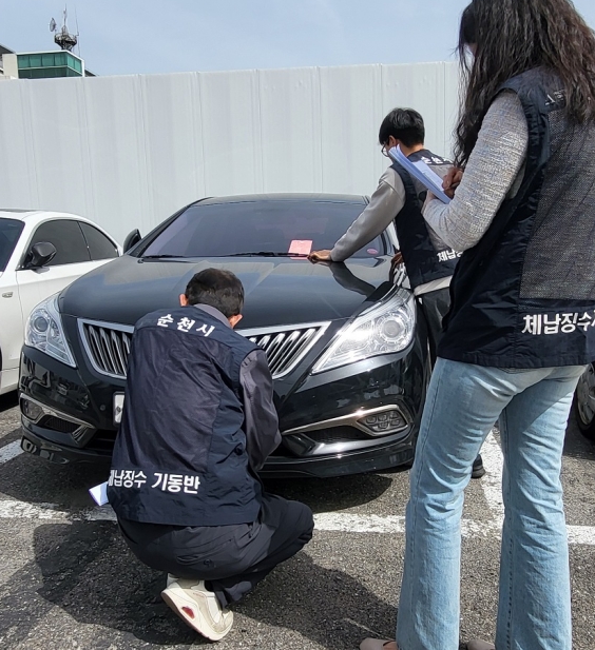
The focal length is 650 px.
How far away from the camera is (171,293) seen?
9.55 feet

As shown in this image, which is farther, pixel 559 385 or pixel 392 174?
pixel 392 174

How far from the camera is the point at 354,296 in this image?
2849 mm

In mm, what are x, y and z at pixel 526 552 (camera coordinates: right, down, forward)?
(605, 601, 1700)

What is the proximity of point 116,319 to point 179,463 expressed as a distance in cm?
104

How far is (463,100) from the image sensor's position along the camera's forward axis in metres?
1.62

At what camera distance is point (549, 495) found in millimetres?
1692

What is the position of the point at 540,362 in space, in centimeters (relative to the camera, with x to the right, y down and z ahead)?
(58, 9, 153)

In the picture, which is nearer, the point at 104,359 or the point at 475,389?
the point at 475,389

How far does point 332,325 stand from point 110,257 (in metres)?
3.87

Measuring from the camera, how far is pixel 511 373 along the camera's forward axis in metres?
1.55

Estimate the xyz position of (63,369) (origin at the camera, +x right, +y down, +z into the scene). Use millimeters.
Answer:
(-995, 189, 2754)

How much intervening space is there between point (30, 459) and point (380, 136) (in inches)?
98.1

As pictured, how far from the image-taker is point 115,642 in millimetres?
1995

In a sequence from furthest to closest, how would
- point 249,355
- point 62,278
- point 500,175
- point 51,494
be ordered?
point 62,278 > point 51,494 > point 249,355 > point 500,175

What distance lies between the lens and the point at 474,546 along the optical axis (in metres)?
2.59

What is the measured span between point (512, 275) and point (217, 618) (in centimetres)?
135

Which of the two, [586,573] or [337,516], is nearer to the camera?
[586,573]

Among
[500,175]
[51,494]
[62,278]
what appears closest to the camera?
[500,175]

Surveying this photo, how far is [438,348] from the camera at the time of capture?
5.55 feet

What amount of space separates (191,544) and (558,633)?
1034 millimetres

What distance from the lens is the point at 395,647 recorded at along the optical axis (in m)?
1.84

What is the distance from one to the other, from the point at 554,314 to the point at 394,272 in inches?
66.3
